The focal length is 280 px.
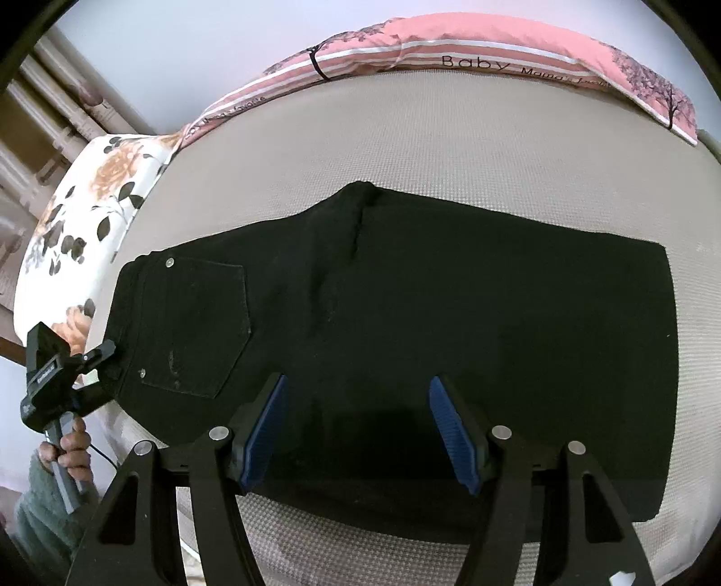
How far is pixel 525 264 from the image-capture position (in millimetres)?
153

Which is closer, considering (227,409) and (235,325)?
(227,409)

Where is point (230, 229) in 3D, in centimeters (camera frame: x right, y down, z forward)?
(-13.7, -8.2, 26.7)

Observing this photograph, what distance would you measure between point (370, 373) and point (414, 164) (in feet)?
0.584

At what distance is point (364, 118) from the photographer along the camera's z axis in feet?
0.874

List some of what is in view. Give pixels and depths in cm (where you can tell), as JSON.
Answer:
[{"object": "pink striped cushion", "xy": [450, 49]}, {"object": "white floral pillow", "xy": [90, 194]}, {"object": "grey woven bed cover", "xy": [450, 135], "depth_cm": 22.0}, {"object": "back pocket", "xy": [193, 324], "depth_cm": 20.9}]

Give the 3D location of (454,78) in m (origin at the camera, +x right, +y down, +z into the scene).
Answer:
(0.127, -0.302, 0.259)

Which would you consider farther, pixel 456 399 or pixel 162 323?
pixel 162 323

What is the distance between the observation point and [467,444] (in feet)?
0.233

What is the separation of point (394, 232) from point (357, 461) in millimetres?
147

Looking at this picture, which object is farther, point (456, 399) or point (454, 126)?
point (454, 126)

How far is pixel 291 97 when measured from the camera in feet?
1.155

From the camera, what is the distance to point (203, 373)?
0.620 ft

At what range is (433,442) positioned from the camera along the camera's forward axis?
0.131 meters

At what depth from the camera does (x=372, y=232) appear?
0.190 m

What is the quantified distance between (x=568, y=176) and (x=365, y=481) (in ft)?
0.904

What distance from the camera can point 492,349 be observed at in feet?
0.468

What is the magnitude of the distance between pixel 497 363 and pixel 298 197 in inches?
8.57
